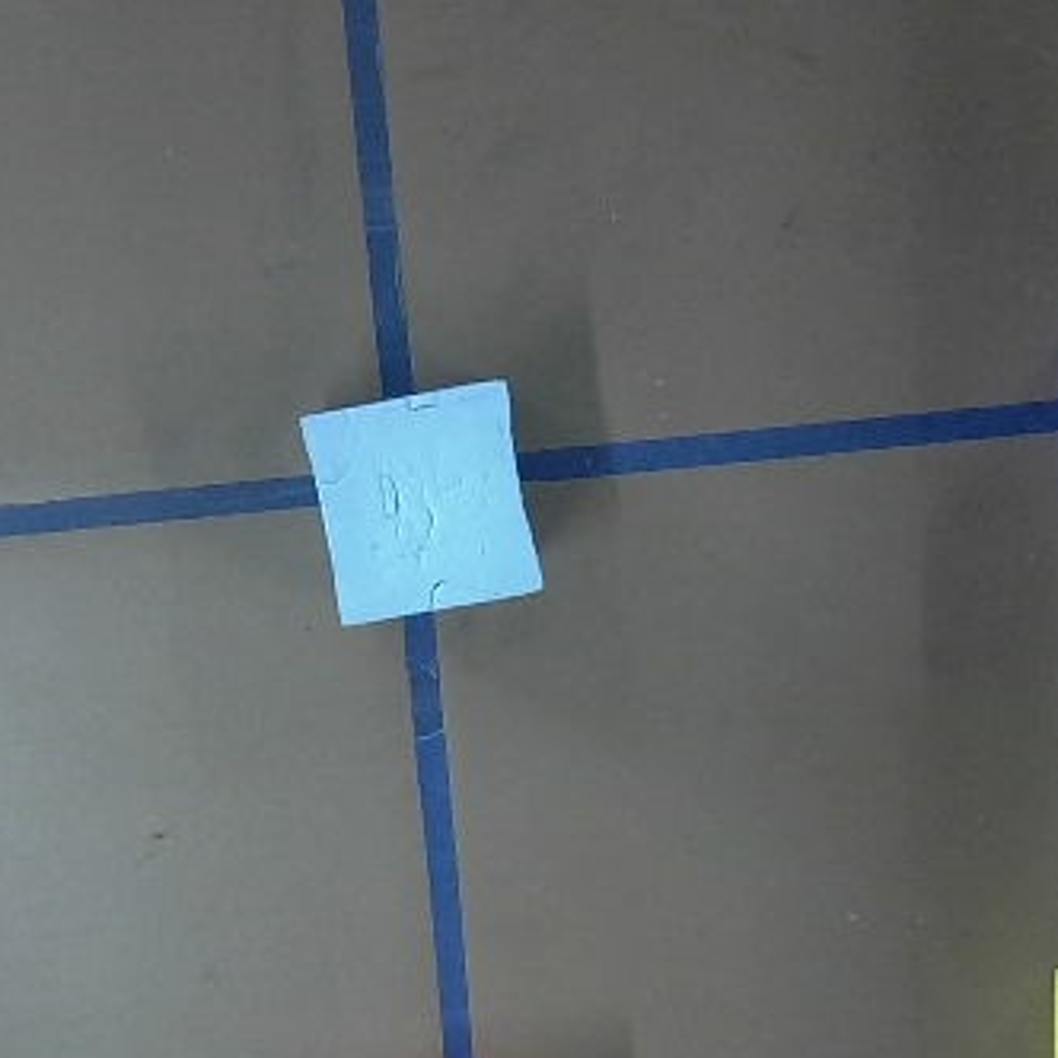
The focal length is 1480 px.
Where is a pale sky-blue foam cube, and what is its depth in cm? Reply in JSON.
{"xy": [415, 476], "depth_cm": 41.2}
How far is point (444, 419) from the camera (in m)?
0.409
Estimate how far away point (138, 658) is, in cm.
48.2
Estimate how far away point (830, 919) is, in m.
0.505
